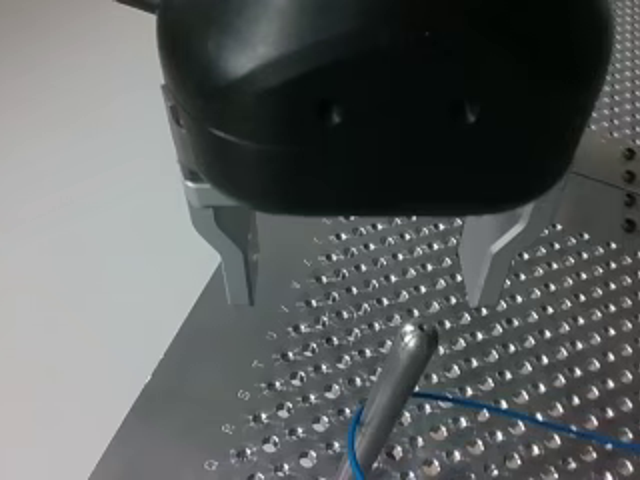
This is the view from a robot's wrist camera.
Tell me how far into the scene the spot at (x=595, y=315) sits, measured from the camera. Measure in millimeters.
394 mm
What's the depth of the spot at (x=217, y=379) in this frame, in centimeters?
32.1 cm
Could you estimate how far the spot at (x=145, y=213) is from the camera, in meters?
0.420 m
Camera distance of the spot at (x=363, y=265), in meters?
0.389 m
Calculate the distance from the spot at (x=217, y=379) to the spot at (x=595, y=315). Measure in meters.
0.246 m
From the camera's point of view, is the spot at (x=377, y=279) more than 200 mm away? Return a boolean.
True
